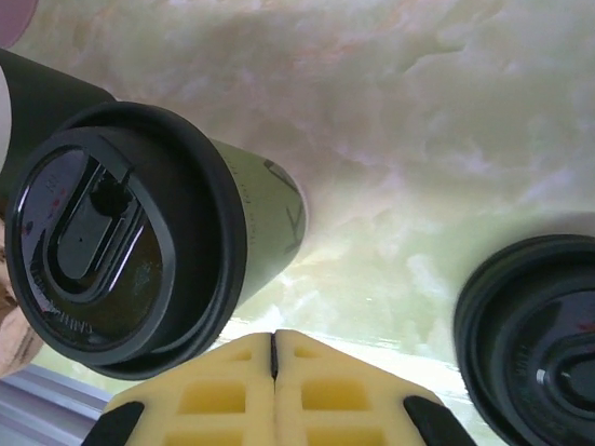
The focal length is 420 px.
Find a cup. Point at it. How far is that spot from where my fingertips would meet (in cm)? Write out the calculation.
Where the fingertips would meet: pixel (273, 352), depth ~ 9.3 cm
Cup: pixel (146, 225), depth ~ 11.2 cm
Forward = object depth - fingertip depth = 11.2 - 9.3 = 1.9 cm
Right of the fingertips ~ -3.3 cm
Down from the fingertips ~ -2.6 cm
Straight-line distance = sqrt(forward**2 + right**2 + down**2) = sqrt(1.9**2 + (-3.3)**2 + (-2.6)**2) = 4.6 cm
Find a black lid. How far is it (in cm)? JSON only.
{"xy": [532, 308], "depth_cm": 15.1}
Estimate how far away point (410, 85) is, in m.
0.200
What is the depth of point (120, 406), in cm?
6.3
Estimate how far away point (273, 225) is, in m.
0.156
